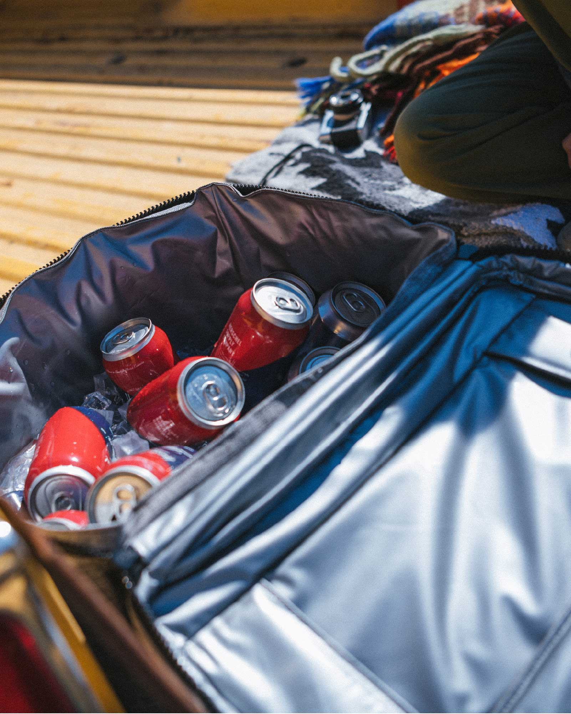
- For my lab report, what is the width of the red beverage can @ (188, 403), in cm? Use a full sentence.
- Width-wise, the red beverage can @ (188, 403) comes in at 6.3cm.
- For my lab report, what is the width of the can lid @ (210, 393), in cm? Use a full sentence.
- Width-wise, the can lid @ (210, 393) comes in at 5.3cm.
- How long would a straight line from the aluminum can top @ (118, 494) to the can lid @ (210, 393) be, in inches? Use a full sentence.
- The Euclidean distance from the aluminum can top @ (118, 494) to the can lid @ (210, 393) measures 4.7in.
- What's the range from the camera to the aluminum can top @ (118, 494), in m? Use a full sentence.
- The depth of the aluminum can top @ (118, 494) is 0.596m.
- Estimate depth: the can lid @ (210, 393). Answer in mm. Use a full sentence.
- In this image, the depth of the can lid @ (210, 393) is roughly 674mm.
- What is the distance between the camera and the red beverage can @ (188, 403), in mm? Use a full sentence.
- The depth of the red beverage can @ (188, 403) is 658mm.
